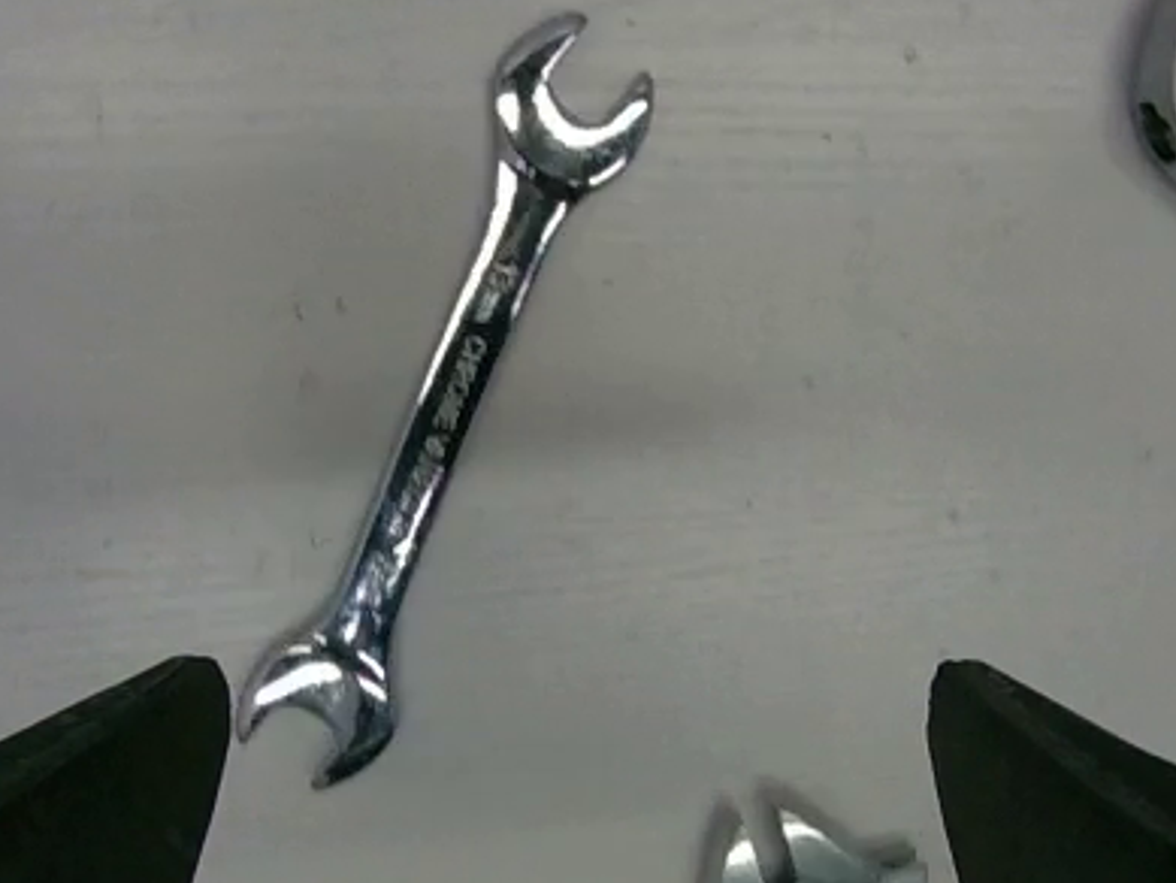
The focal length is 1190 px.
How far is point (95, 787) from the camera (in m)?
0.114
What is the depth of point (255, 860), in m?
0.253
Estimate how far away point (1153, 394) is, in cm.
24.7
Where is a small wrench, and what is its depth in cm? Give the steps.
Position in the image: (328, 672)
Endpoints: (313, 711), (566, 112)
Apparent size = √((566 - 313)² + (711 - 112)²) = 650 px
Real size ≈ 12.8 cm
Distance = focal length × real size / apparent size = 1190 × 12.8 / 650 = 23.4 cm
